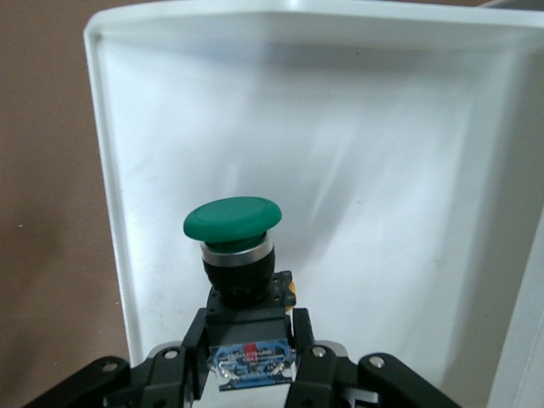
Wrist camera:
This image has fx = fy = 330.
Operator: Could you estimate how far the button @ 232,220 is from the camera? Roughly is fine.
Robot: about 13 cm
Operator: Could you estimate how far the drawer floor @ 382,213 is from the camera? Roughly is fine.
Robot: about 23 cm
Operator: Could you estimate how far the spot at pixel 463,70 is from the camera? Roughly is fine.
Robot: about 20 cm
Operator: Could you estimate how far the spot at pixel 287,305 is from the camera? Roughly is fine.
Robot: about 14 cm
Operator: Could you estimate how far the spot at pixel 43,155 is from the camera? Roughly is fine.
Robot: about 24 cm
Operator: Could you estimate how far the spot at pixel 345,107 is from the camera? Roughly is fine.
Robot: about 21 cm
